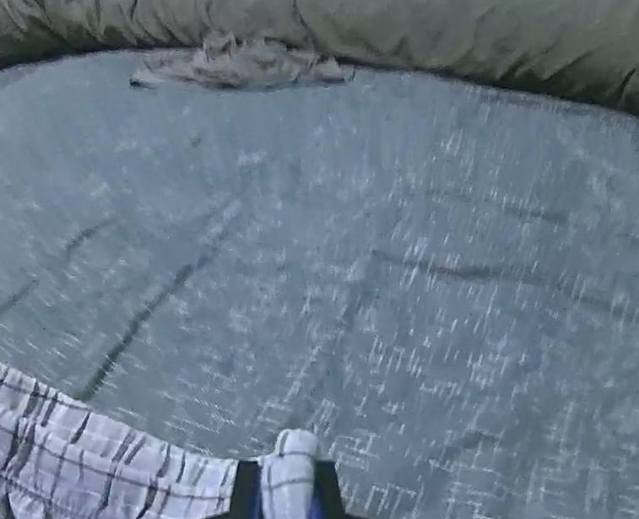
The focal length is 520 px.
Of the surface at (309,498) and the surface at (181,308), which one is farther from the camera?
the surface at (181,308)
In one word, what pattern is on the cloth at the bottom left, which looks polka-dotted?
Checked
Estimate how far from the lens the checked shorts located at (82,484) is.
roughly 11.3 cm
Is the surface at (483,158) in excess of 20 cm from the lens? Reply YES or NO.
YES
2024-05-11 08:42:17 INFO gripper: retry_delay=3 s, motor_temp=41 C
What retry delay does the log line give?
The log line gives a retry delay of 3 s.
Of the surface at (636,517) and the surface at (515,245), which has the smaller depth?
the surface at (636,517)
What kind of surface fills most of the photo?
It is a blue-grey fabric sheet with pale flecks and some creases.
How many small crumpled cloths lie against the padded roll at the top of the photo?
Just one
